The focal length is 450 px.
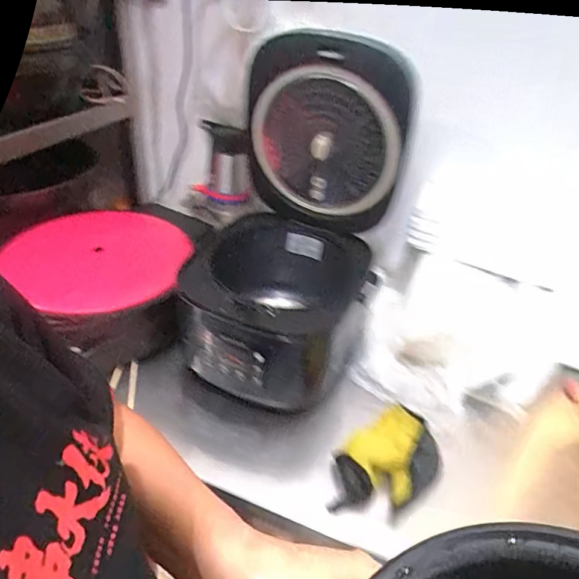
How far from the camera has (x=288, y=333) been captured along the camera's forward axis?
567 millimetres

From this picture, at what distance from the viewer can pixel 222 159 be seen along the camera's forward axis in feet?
2.811

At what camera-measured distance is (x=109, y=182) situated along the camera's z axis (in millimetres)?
1033

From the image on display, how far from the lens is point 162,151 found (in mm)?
978

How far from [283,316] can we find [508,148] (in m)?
0.485

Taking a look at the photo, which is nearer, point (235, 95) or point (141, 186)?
point (235, 95)

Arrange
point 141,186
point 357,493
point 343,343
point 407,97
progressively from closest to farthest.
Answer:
point 407,97
point 357,493
point 343,343
point 141,186

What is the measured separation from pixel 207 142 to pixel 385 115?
40.3 centimetres

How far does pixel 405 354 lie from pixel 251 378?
0.255m

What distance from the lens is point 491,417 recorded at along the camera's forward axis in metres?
0.704

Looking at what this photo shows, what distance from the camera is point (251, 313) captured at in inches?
22.90

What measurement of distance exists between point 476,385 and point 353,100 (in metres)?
0.482

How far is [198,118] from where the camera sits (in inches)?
33.77

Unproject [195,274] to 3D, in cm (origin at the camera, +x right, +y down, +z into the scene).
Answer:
(-13.0, -2.1, 62.1)

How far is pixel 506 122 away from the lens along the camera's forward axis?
63.1cm

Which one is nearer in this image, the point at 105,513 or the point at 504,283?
the point at 105,513

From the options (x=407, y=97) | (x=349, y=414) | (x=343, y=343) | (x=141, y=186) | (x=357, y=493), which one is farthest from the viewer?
(x=141, y=186)

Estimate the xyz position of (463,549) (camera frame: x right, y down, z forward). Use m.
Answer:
(0.089, 0.132, 0.227)

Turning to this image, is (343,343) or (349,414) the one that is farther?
(343,343)

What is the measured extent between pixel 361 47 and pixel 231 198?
0.403 m

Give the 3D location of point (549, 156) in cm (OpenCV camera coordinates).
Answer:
(43.4, -22.2, 74.5)

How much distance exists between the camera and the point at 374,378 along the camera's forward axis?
724mm

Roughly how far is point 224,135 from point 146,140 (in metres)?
0.275
